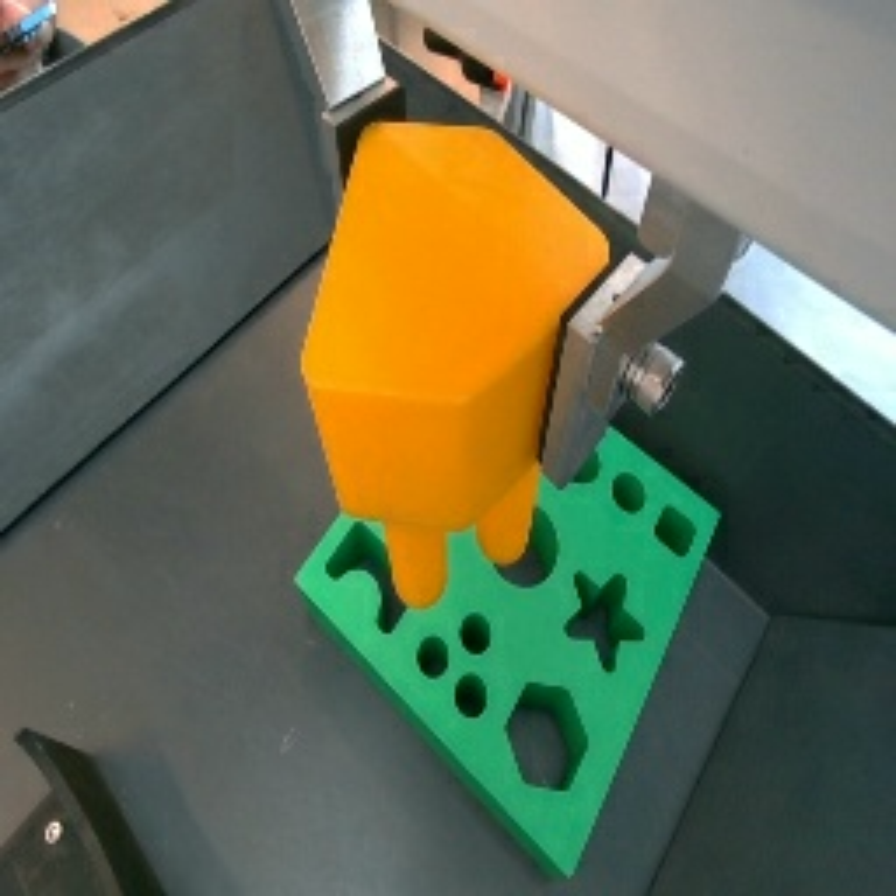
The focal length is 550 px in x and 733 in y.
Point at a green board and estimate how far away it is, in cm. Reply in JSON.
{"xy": [568, 645], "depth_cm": 37.5}
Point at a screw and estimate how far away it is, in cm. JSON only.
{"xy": [54, 831], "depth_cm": 35.8}
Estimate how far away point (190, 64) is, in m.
0.51
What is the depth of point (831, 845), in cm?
31.4
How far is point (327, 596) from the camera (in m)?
0.39
